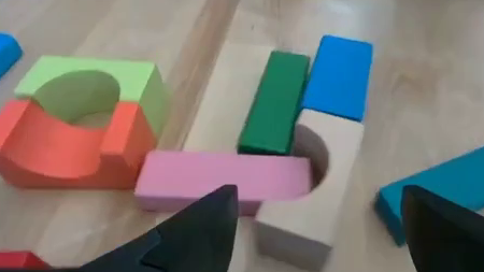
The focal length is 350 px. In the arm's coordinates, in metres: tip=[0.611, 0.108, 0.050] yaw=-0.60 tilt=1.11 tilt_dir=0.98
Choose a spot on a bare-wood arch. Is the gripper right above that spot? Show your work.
Bare-wood arch: at (311, 201)
Spot straight below the gripper: (319, 228)
Gap right in the picture ≈ -0.002 m
Gap up in the picture ≈ 0.011 m
Picture right, in the arm's axes = (cos(yaw), sin(yaw)) = (cos(-0.60), sin(-0.60)) = (0.825, -0.565)
Picture up, in the arm's axes = (-sin(yaw), cos(yaw)) = (0.565, 0.825)
Move = gap right * picture right + gap up * picture up = -0.002 * (0.825, -0.565) + 0.011 * (0.565, 0.825) = (0.005, 0.010) m
Goal = tip + move = (0.611, 0.108) + (0.005, 0.010) = (0.616, 0.118) m
Distance to move = sqrt(0.005^2 + 0.010^2) = 0.011 m
Lined up (within 0.02 m)? 0.011 < 0.02, so yes
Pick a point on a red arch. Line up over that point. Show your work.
Red arch: at (54, 147)
Spot straight below the gripper: (319, 228)
Gap right in the picture ≈ -0.120 m
Gap up in the picture ≈ 0.044 m
Picture right, in the arm's axes = (cos(yaw), sin(yaw)) = (cos(-0.60), sin(-0.60)) = (0.825, -0.565)
Picture up, in the arm's axes = (-sin(yaw), cos(yaw)) = (0.565, 0.825)
Move = gap right * picture right + gap up * picture up = -0.120 * (0.825, -0.565) + 0.044 * (0.565, 0.825) = (-0.074, 0.104) m
Goal = tip + move = (0.611, 0.108) + (-0.074, 0.104) = (0.537, 0.212) m
Distance to move = sqrt((-0.074)^2 + 0.104^2) = 0.128 m
Lined up before moving (within 0.02 m)? 0.128 >= 0.02, so no
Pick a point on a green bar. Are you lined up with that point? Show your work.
Green bar: at (275, 102)
Spot straight below the gripper: (319, 228)
Gap right in the picture ≈ -0.018 m
Gap up in the picture ≈ 0.075 m
Picture right, in the arm's axes = (cos(yaw), sin(yaw)) = (cos(-0.60), sin(-0.60)) = (0.825, -0.565)
Picture up, in the arm's axes = (-sin(yaw), cos(yaw)) = (0.565, 0.825)
Move = gap right * picture right + gap up * picture up = -0.018 * (0.825, -0.565) + 0.075 * (0.565, 0.825) = (0.028, 0.072) m
Goal = tip + move = (0.611, 0.108) + (0.028, 0.072) = (0.639, 0.180) m
Distance to move = sqrt(0.028^2 + 0.072^2) = 0.077 m
Lined up (within 0.02 m)? 0.077 >= 0.02, so no
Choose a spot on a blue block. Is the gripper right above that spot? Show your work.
Blue block: at (339, 74)
Spot straight below the gripper: (319, 228)
Gap right in the picture ≈ 0.014 m
Gap up in the picture ≈ 0.084 m
Picture right, in the arm's axes = (cos(yaw), sin(yaw)) = (cos(-0.60), sin(-0.60)) = (0.825, -0.565)
Picture up, in the arm's axes = (-sin(yaw), cos(yaw)) = (0.565, 0.825)
Move = gap right * picture right + gap up * picture up = 0.014 * (0.825, -0.565) + 0.084 * (0.565, 0.825) = (0.059, 0.061) m
Goal = tip + move = (0.611, 0.108) + (0.059, 0.061) = (0.670, 0.169) m
Distance to move = sqrt(0.059^2 + 0.061^2) = 0.085 m
Lined up (within 0.02 m)? 0.085 >= 0.02, so no
